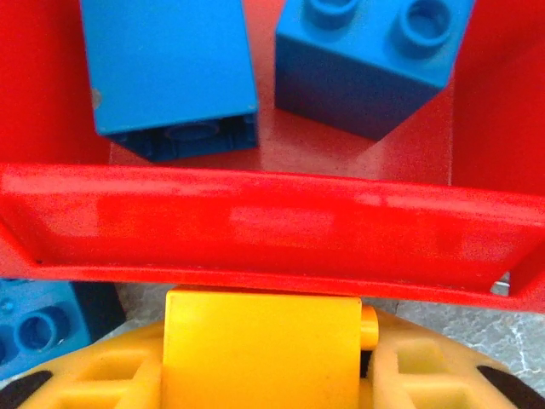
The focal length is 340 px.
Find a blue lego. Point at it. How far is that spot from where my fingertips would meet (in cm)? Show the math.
Where the fingertips would meet: pixel (272, 329), depth ≈ 9.4 cm
Blue lego: pixel (360, 63), depth ≈ 5.8 cm
Ahead = object depth - fingertip depth = 5.8 - 9.4 = -3.6 cm
Right of the fingertips ≈ 1.5 cm
Down from the fingertips ≈ -6.0 cm
Total distance = √(ahead² + right² + down²) = √((-3.6)² + 1.5² + (-6.0)²) = 7.2 cm
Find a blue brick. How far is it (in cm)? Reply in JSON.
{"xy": [49, 319], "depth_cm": 7.3}
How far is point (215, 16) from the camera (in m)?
0.065
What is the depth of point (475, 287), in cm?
6.1
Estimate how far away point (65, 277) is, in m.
0.061
